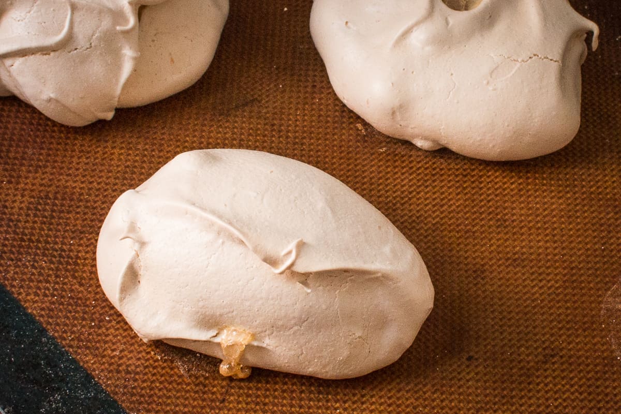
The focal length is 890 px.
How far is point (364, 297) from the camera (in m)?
0.249
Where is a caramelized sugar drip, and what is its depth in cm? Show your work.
Position in the image: (235, 352)
Opposite edges: (234, 377), (235, 327)
Span in pixels = √((235 - 234)² + (377 - 327)²) = 50 px
Actual span ≈ 1.4 cm
Distance from the camera = focal length × actual span / span in pixels = 890 × 1.4 / 50 = 24.9 cm
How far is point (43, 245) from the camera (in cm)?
28.0
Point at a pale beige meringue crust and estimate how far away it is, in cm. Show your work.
Position in the image: (263, 264)
Opposite edges: (104, 224), (429, 308)
Span in pixels = √((429 - 104)² + (308 - 224)²) = 336 px
Actual span ≈ 9.3 cm
Distance from the camera = focal length × actual span / span in pixels = 890 × 9.3 / 336 = 24.6 cm
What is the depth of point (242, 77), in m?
0.306
